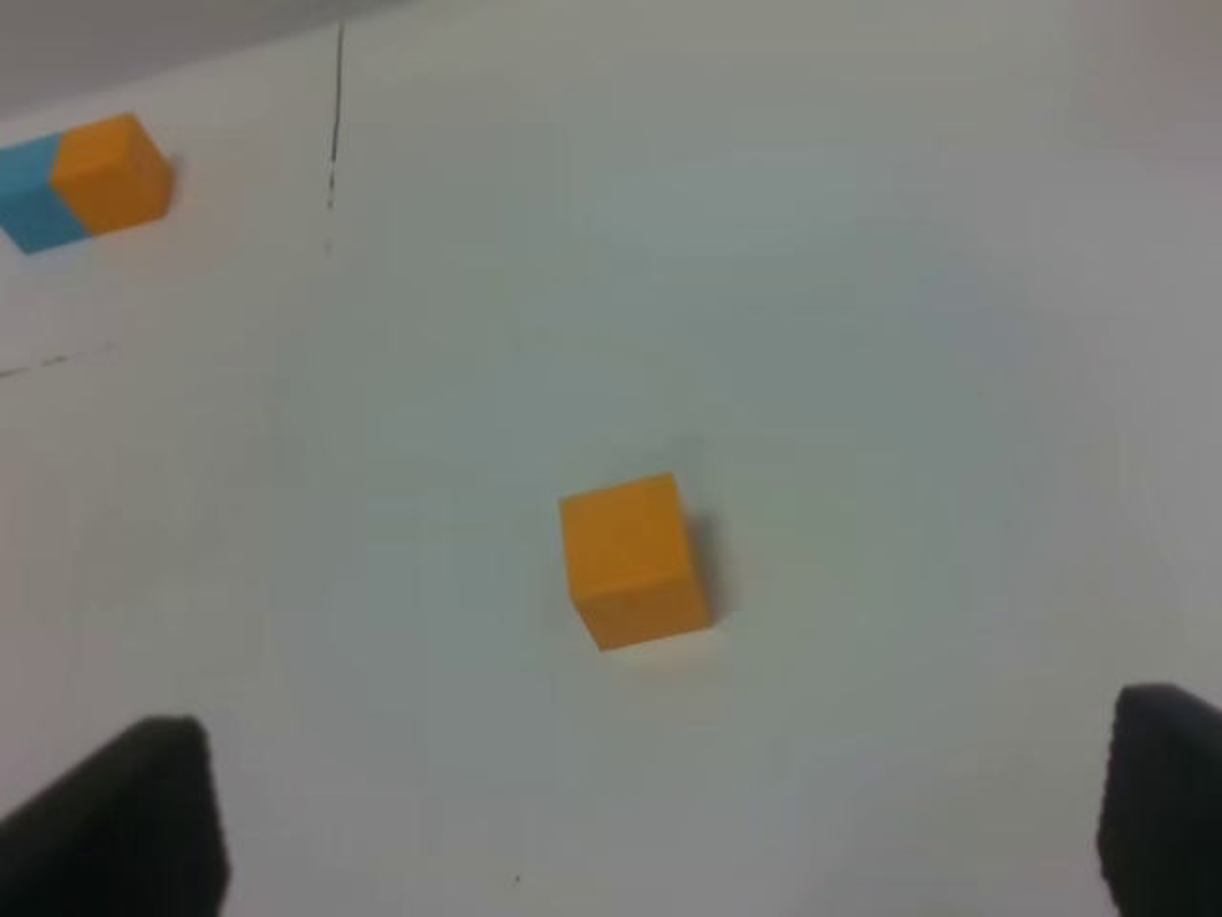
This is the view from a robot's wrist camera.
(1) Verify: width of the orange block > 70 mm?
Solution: nope
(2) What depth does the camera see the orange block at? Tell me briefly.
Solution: Roughly 323 mm from the viewpoint.
